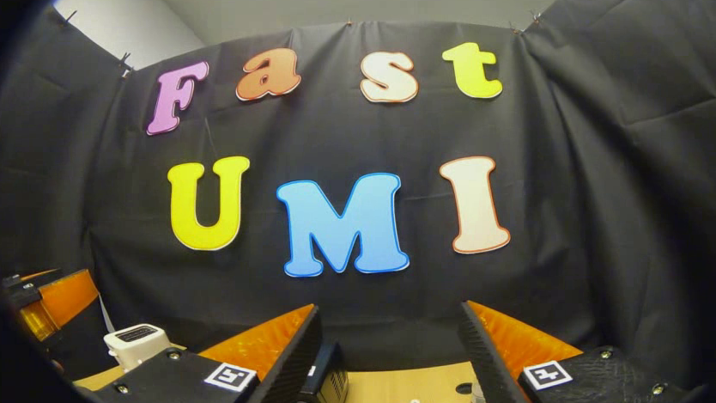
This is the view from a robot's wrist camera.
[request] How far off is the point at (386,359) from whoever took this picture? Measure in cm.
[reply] 62.5 centimeters or so.
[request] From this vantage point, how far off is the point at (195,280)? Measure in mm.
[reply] 720 millimeters or so.
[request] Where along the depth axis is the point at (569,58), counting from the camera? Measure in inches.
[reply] That's 24.1 inches.
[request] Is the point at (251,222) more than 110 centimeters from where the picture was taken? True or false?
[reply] false
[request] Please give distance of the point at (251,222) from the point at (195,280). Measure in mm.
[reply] Around 296 millimeters.
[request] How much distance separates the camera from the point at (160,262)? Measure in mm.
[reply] It's roughly 727 millimeters from the lens.
